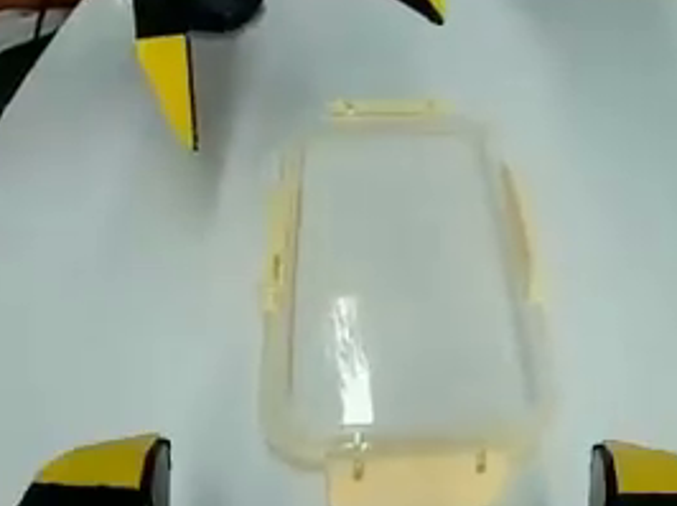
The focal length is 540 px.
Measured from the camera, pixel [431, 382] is 19.7 centimetres away.
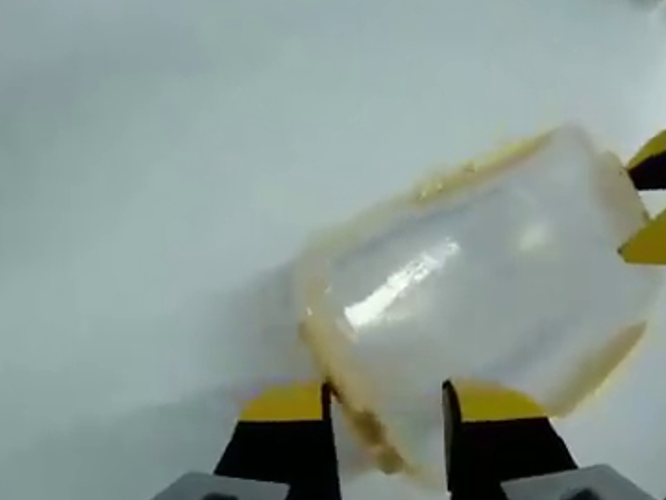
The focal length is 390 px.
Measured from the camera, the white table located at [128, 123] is 20.9 centimetres away.
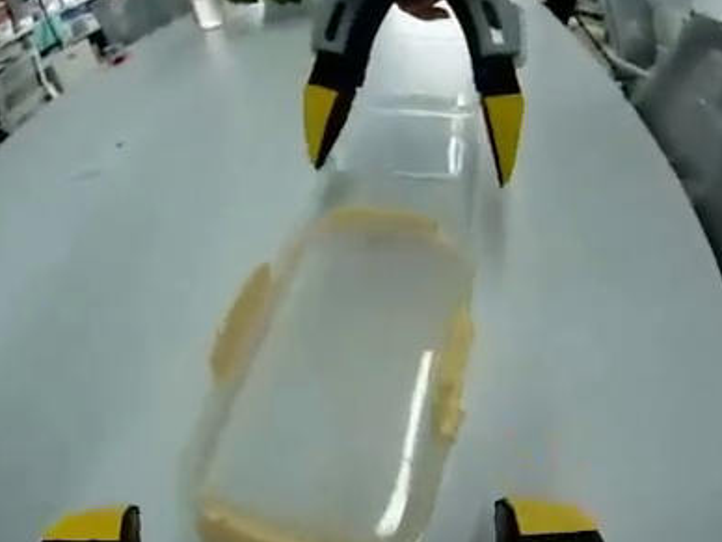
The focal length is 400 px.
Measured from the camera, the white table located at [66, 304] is 23.5 centimetres away.
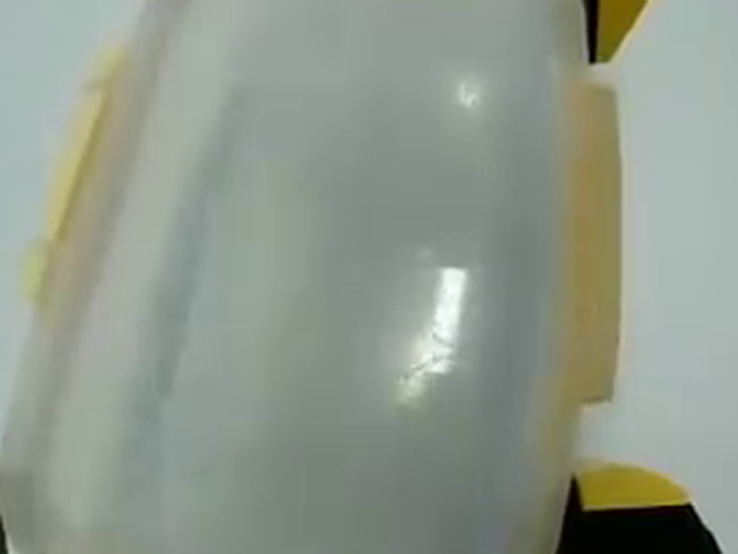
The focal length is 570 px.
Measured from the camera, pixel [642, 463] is 15.7 centimetres away.
